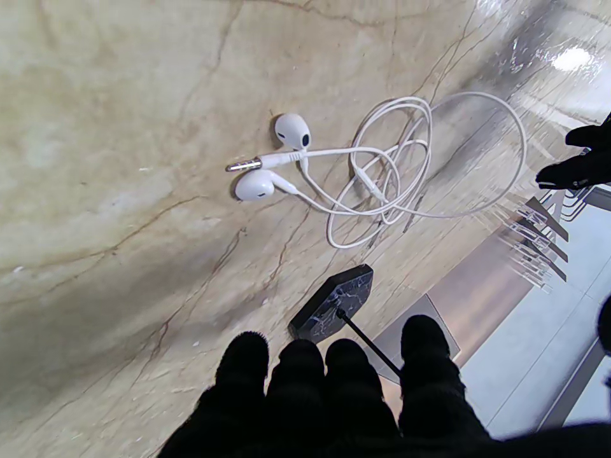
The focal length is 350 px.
**Estimate the camera's range to the surface at (252, 322). Answer in a sentence.**
Relative to the camera, the surface at (252, 322) sits at a depth of 25.4 cm.

**Which would the camera see as farther away: the surface at (188, 211) or the surface at (471, 112)? Answer in a sentence.**
Of the surface at (188, 211) and the surface at (471, 112), the one sitting further away is the surface at (471, 112).

**Of the surface at (85, 313) and the surface at (107, 46), which one is farther from the camera? Answer in a sentence.**
In this photo, of the surface at (107, 46) and the surface at (85, 313), the more distant one is the surface at (85, 313).

**How far from the camera would you say the surface at (166, 189) is? Answer in a sentence.**
From the lens, the surface at (166, 189) is about 14.0 cm away.

**How far away from the viewer does the surface at (21, 418) sit? Answer in a sentence.**
The estimated depth of the surface at (21, 418) from the camera is 16.8 cm.

**I'm wondering how far the surface at (188, 211) is from the surface at (107, 46). Answer in a sentence.**
A string stretched from the surface at (107, 46) to the surface at (188, 211) would measure 6.8 cm.

